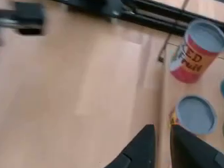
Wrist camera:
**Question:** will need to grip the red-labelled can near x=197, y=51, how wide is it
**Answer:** 0.054 m

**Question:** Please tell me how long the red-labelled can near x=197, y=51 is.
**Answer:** 0.103 m

